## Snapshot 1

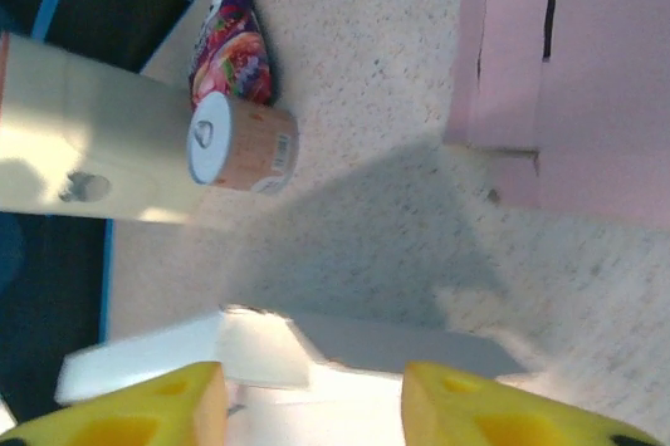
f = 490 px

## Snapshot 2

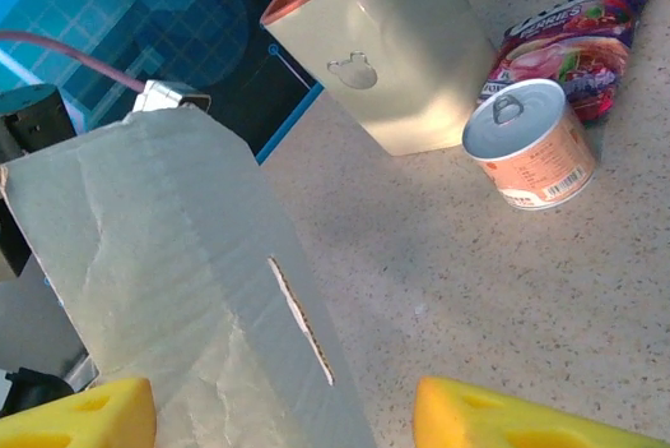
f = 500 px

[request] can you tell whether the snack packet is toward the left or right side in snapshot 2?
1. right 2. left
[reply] 1
